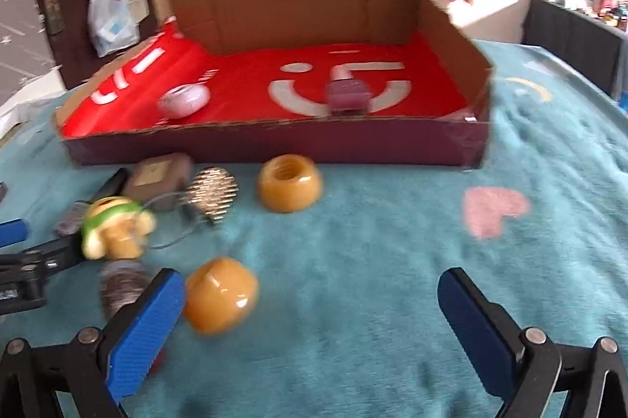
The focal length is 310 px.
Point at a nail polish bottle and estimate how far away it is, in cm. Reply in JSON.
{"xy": [347, 94], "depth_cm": 23.4}
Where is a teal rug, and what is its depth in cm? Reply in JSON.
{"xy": [347, 378], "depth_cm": 10.3}
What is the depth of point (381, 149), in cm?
18.5
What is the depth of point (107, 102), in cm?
28.6
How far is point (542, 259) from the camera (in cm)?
12.5
